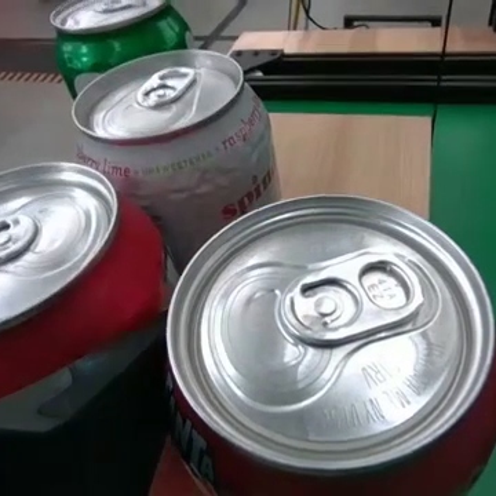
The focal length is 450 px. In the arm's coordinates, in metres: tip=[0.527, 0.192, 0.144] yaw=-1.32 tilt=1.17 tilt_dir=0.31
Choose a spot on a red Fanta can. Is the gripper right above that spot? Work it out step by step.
Red Fanta can: at (331, 365)
Going straight down, the gripper lands at: (326, 329)
Error right in the image ~ 0.002 m
Error up in the image ~ -0.029 m
Image right, in the arm's axes = (cos(yaw), sin(yaw)) = (cos(-1.32), sin(-1.32)) = (0.248, -0.969)
Image up, in the arm's axes = (-sin(yaw), cos(yaw)) = (0.969, 0.248)
Move = error right * image right + error up * image up = 0.002 * (0.248, -0.969) + (-0.029) * (0.969, 0.248) = (-0.028, -0.009) m
Goal = tip + move = (0.527, 0.192) + (-0.028, -0.009) = (0.499, 0.183) m
Distance to move = sqrt((-0.028)**2 + (-0.009)**2) = 0.029 m
Lined up (within 0.02 m)? 0.029 >= 0.02, so no
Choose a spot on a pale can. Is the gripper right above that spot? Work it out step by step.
Pale can: at (178, 145)
Going straight down, the gripper lands at: (326, 329)
Error right in the image ~ -0.035 m
Error up in the image ~ 0.043 m
Image right, in the arm's axes = (cos(yaw), sin(yaw)) = (cos(-1.32), sin(-1.32)) = (0.248, -0.969)
Image up, in the arm's axes = (-sin(yaw), cos(yaw)) = (0.969, 0.248)
Move = error right * image right + error up * image up = -0.035 * (0.248, -0.969) + 0.043 * (0.969, 0.248) = (0.033, 0.045) m
Goal = tip + move = (0.527, 0.192) + (0.033, 0.045) = (0.560, 0.237) m
Distance to move = sqrt(0.033**2 + 0.045**2) = 0.056 m
Lined up (within 0.02 m)? 0.056 >= 0.02, so no
